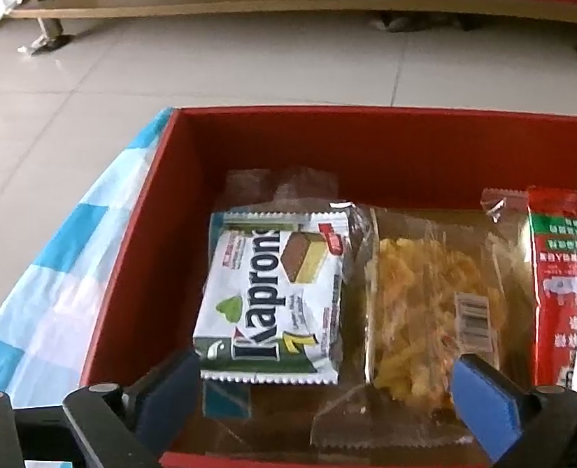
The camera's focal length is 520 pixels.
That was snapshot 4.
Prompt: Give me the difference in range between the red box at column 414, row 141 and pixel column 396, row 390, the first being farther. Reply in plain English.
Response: The distance from the camera to the red box at column 414, row 141 exceeds that to pixel column 396, row 390 by 3.0 in.

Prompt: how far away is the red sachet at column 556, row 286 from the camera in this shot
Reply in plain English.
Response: Looking through the camera, the red sachet at column 556, row 286 is about 8.0 in away.

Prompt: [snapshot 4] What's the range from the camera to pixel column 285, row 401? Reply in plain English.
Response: The estimated depth of pixel column 285, row 401 from the camera is 7.9 in.

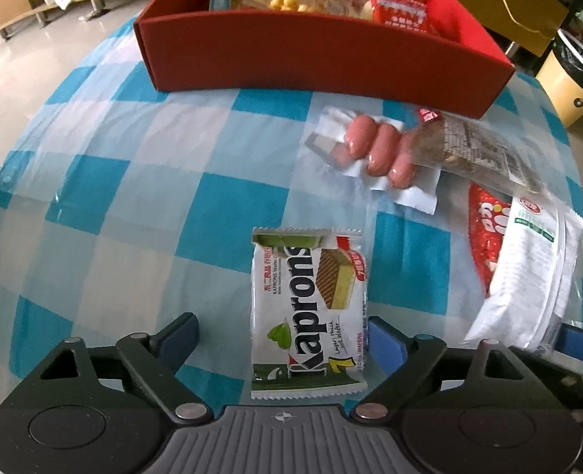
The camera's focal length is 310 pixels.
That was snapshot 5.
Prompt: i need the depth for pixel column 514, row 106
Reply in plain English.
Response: From the viewpoint of this photo, pixel column 514, row 106 is 10.0 in away.

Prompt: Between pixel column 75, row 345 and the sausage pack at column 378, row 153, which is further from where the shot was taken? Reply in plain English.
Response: Checking the sausage pack at column 378, row 153 against pixel column 75, row 345, the farther from the camera turns out to be the sausage pack at column 378, row 153.

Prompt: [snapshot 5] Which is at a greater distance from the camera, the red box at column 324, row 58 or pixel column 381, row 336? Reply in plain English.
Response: Checking the red box at column 324, row 58 against pixel column 381, row 336, the farther from the camera turns out to be the red box at column 324, row 58.

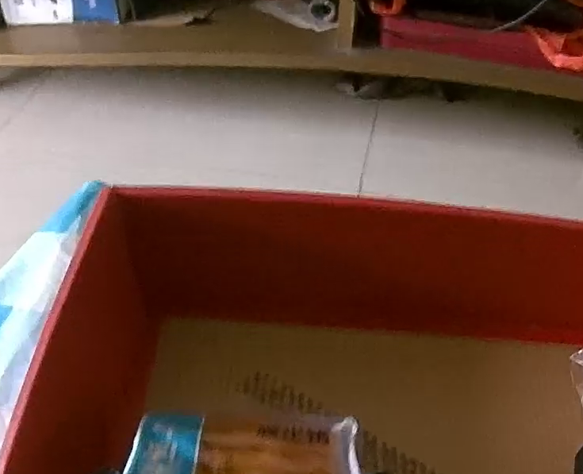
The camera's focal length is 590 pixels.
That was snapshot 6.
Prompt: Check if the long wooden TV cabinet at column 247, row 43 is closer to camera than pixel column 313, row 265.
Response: no

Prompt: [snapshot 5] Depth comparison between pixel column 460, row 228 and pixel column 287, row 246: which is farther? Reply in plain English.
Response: Between pixel column 460, row 228 and pixel column 287, row 246, the more distant from the lens is pixel column 460, row 228.

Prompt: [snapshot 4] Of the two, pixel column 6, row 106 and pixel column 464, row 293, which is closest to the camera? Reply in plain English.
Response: Between pixel column 6, row 106 and pixel column 464, row 293, the one more in the foreground is pixel column 464, row 293.

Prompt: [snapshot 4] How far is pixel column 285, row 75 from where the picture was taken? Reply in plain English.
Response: Pixel column 285, row 75 lies at roughly 32.9 in from the camera.

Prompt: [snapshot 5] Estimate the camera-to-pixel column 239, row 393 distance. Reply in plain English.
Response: Looking through the camera, pixel column 239, row 393 is about 5.3 in away.

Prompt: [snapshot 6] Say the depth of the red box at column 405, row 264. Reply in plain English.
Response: The red box at column 405, row 264 is at a depth of 9.8 in.

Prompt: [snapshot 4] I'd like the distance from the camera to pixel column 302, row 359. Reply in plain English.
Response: The estimated depth of pixel column 302, row 359 from the camera is 7.4 in.

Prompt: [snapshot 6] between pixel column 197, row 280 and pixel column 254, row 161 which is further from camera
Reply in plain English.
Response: Of pixel column 197, row 280 and pixel column 254, row 161, the more remote from the camera is pixel column 254, row 161.

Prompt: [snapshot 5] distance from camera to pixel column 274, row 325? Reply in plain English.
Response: Pixel column 274, row 325 sits 5.3 in from the camera.

